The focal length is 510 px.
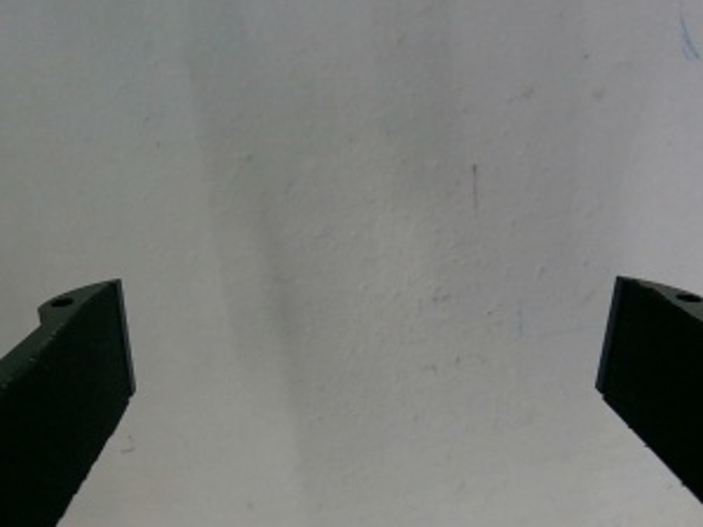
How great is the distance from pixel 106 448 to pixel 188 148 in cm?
11.8

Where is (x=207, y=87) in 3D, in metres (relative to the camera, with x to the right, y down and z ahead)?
(-0.043, -0.052, 0.147)

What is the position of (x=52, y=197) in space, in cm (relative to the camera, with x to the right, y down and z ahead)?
(-9.4, -2.1, 15.2)

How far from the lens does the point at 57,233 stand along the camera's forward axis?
15.6cm

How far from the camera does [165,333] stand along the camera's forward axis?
172 mm

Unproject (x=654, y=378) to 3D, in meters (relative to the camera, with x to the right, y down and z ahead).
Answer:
(0.051, 0.019, 0.089)

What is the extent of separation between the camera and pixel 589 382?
0.198 meters

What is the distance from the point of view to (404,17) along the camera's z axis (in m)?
0.148

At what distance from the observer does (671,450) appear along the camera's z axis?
85 mm

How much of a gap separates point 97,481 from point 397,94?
7.05 inches

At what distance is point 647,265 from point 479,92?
87mm

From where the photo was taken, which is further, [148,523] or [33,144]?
[148,523]

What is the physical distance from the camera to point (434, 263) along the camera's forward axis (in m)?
0.175

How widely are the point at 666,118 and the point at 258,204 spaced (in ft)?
0.430

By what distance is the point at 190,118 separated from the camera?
5.89 inches

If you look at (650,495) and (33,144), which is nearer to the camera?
(33,144)

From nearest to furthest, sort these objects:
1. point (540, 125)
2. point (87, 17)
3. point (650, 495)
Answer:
point (87, 17), point (540, 125), point (650, 495)

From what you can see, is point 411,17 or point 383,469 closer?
point 411,17

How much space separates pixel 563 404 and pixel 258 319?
12.0 centimetres

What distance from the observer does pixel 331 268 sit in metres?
0.171

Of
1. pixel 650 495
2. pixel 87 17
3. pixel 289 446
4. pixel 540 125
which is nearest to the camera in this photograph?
pixel 87 17

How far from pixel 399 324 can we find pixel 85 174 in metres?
0.114

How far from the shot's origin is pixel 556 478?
0.212 m
